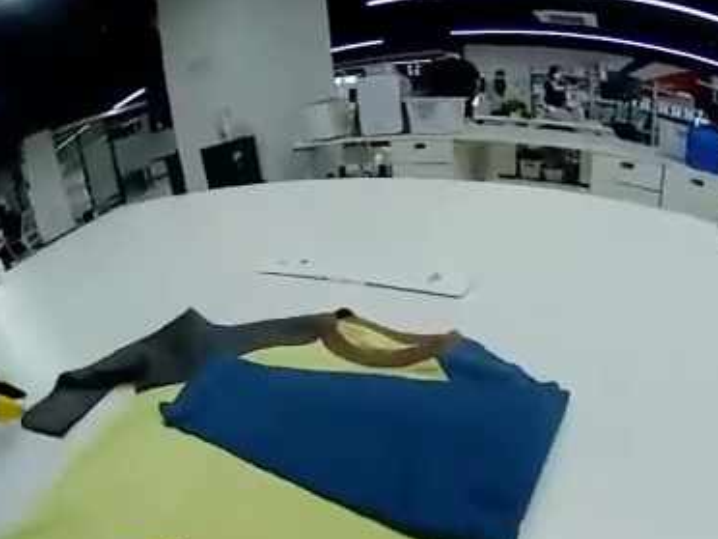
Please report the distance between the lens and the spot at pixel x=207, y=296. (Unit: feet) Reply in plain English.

The z-distance from the camera to the spot at pixel x=207, y=296 is 1.8 ft.

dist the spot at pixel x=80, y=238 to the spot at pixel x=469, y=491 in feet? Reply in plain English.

As the crow flies, the spot at pixel x=80, y=238 to the spot at pixel x=469, y=491 is 5.3 ft.

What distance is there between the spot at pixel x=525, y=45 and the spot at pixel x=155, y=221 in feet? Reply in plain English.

The spot at pixel x=155, y=221 lies at a distance from the spot at pixel x=525, y=45 of about 19.1 ft.

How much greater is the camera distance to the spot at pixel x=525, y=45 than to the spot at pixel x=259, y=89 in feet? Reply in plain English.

The extra depth of the spot at pixel x=525, y=45 over the spot at pixel x=259, y=89 is 7.9 ft.

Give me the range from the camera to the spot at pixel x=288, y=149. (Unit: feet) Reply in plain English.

From the viewpoint of this photo, the spot at pixel x=288, y=149 is 9.1 ft away.

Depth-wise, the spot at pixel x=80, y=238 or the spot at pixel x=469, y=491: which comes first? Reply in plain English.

Out of the spot at pixel x=80, y=238 and the spot at pixel x=469, y=491, closest to the camera is the spot at pixel x=469, y=491.

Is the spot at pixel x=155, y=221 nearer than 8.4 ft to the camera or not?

yes

